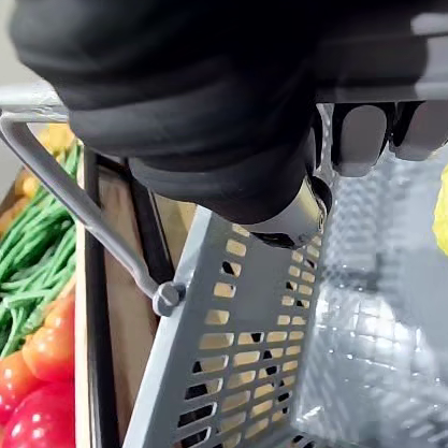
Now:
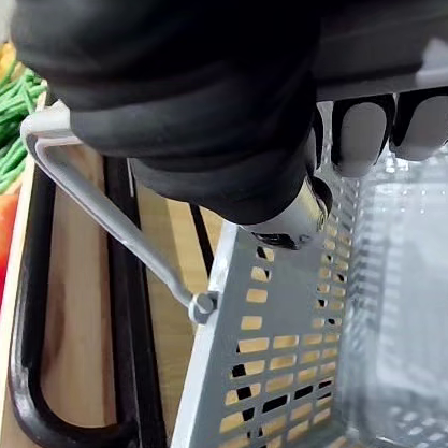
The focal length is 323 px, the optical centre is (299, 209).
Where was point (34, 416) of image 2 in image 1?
out of view
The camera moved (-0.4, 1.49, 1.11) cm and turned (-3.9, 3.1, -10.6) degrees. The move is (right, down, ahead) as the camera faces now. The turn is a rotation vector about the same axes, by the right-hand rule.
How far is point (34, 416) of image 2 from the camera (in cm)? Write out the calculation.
Match in image 1: out of view, so can't triangulate
Estimated depth ≈ 20.3 cm
